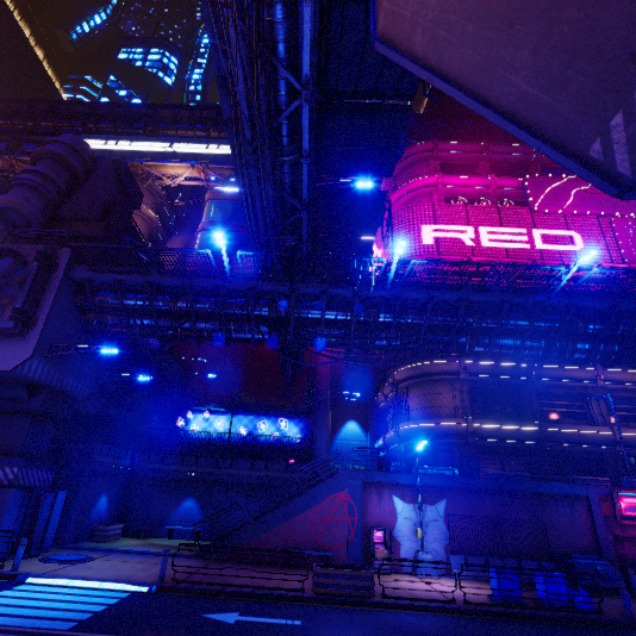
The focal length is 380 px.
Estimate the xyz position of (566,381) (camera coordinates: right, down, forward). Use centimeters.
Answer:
(1850, 479, 2947)

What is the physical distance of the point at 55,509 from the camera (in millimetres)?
17933

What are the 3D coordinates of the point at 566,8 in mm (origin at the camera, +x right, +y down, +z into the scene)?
(3062, -3826, 4927)

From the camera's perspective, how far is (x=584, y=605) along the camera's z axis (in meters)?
14.1

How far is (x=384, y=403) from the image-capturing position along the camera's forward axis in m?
38.1

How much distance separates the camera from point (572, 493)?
2095cm

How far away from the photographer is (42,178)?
75.7 feet

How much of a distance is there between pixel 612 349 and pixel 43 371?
89.9ft

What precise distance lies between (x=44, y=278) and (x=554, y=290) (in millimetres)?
23626

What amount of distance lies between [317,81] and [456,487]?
21078mm

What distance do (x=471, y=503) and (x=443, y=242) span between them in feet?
68.0

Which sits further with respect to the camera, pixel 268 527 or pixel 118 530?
pixel 118 530

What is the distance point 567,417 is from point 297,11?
31207mm

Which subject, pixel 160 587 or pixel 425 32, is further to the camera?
pixel 160 587

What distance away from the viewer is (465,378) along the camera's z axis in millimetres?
29064

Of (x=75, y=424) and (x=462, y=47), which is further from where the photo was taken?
(x=75, y=424)

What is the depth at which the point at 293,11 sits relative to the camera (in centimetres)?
979

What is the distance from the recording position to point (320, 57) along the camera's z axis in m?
15.1

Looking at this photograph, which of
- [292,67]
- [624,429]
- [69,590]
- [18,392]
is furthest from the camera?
[624,429]

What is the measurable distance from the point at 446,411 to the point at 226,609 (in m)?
21.4

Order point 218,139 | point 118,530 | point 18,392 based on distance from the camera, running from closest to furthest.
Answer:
point 18,392
point 118,530
point 218,139

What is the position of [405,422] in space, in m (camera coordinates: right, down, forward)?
(6.79, 8.19, 30.19)

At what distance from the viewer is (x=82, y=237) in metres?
24.2
